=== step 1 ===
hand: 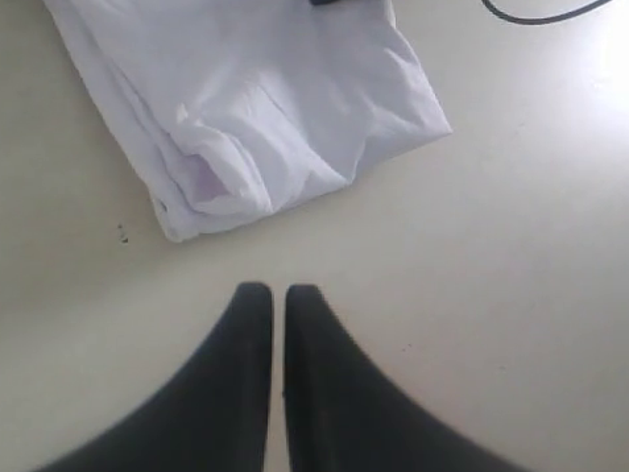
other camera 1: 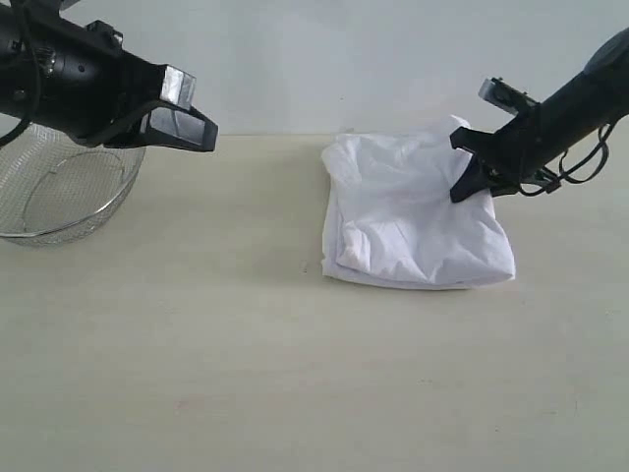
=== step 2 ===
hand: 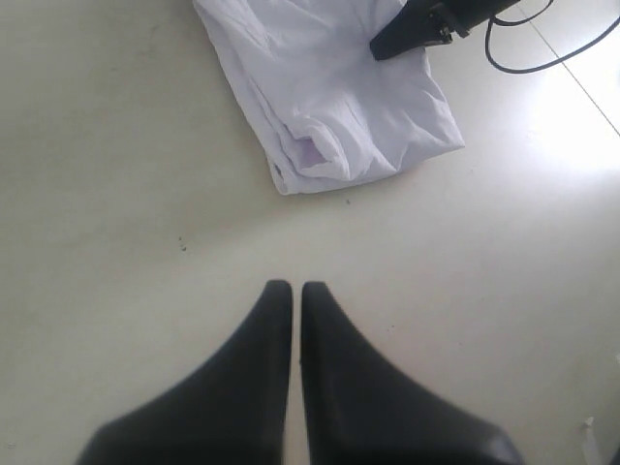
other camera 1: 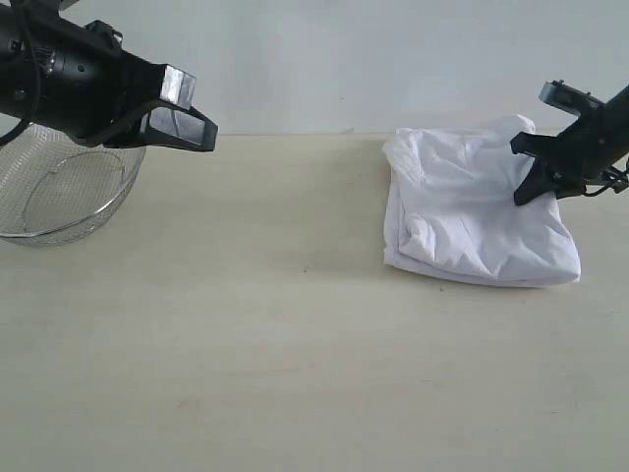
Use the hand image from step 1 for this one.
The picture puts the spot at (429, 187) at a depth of 47.6 centimetres.
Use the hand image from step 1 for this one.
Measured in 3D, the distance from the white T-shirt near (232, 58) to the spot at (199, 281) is 14.2 centimetres.
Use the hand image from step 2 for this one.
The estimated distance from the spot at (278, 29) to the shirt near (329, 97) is 9.3 centimetres.
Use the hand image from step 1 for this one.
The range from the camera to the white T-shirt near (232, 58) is 40.4 centimetres.
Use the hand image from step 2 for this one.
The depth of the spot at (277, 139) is 43.9 centimetres.
